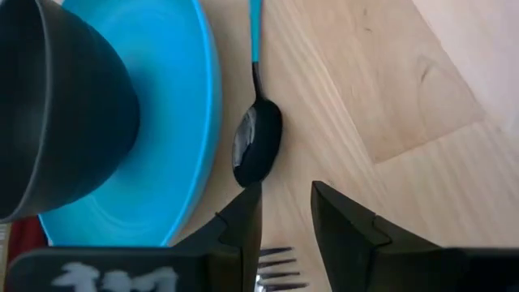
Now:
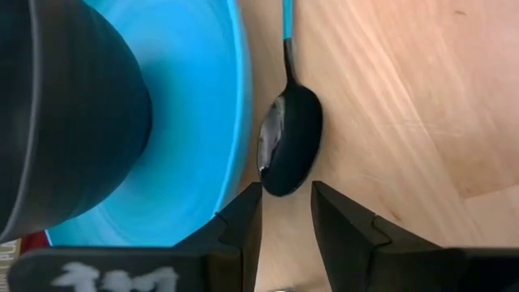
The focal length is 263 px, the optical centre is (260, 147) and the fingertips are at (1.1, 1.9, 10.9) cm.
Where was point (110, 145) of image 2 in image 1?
[105, 140]
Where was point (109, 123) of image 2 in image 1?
[104, 121]
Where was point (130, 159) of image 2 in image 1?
[120, 154]
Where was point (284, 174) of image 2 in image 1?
[252, 170]
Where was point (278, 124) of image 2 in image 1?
[248, 131]
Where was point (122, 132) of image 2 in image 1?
[115, 129]
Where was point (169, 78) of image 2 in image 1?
[154, 82]
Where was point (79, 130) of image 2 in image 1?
[80, 127]
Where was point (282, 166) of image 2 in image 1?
[251, 164]
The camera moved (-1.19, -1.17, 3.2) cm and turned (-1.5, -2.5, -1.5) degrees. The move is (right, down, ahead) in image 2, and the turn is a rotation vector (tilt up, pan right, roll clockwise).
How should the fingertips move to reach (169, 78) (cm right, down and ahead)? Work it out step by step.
In image 1: (154, 82)
Lens distortion: small
With the camera's turn undone = (154, 82) rotated by (1.5, 2.5, 1.5) degrees = (168, 73)
Disparity in y = 73 - 78 = -5 px, too small to triangulate
Depth ≈ 18.2 cm
Right of the camera = (x - centre x) · depth / focal length = (169 - 260) · 18.2 / 263 = -6.3 cm
Down from the camera = (y - centre y) · depth / focal length = (78 - 147) · 18.2 / 263 = -4.8 cm
From the fingertips = (right, down, depth) - fingertips = (-6.3, -4.8, 18.2) - (1.1, 1.9, 10.9) = (-7.4, -6.7, 7.3) cm
Between the fingers? no
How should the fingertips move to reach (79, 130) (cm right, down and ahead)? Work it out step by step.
In image 1: (80, 127)
Lens distortion: small
With the camera's turn undone = (80, 127) rotated by (1.5, 2.5, 1.5) degrees = (97, 116)
Disparity in x = 97 - 79 = 18 px
Pixels from centre = 97 - 260 = -163 px
Depth = (focal length · move right - pixels from centre · move ahead) / disparity = (263 · (-1.19) - (-163) · 3.2) / 18 = (-312.97 - (-521.6)) / 18 = 208.63 / 18 = 11.6 cm
Right of the camera = (x - centre x) · depth / focal length = (79 - 260) · 11.6 / 263 = -8.0 cm
Down from the camera = (y - centre y) · depth / focal length = (130 - 147) · 11.6 / 263 = -0.7 cm
From the fingertips = (right, down, depth) - fingertips = (-8.0, -0.7, 11.6) - (1.1, 1.9, 10.9) = (-9.1, -2.6, 0.7) cm
Between the fingers? no
